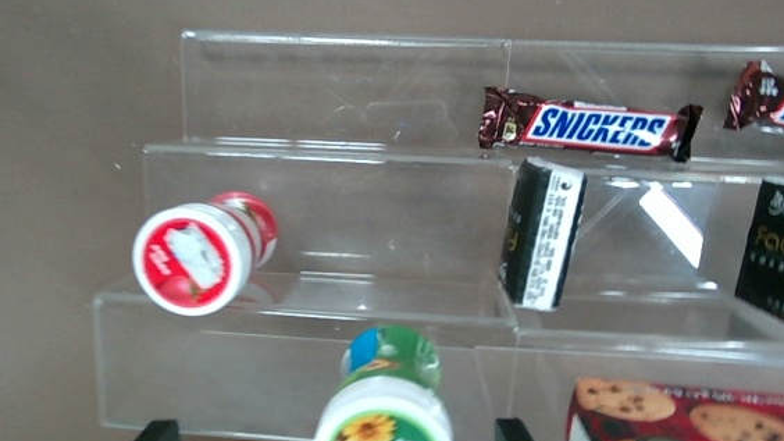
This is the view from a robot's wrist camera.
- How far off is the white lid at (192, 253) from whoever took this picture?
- 26.0 centimeters
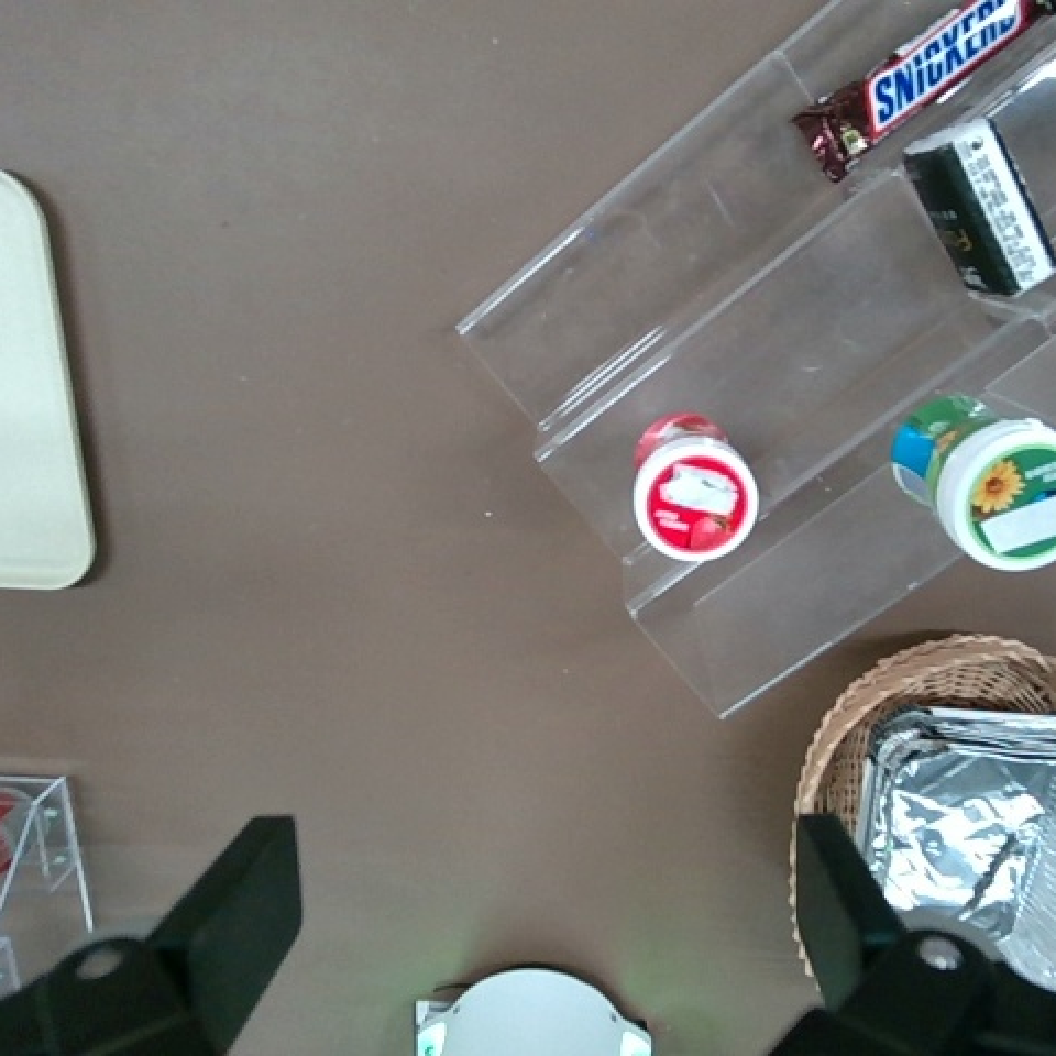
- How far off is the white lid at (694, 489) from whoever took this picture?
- 37.3 centimeters
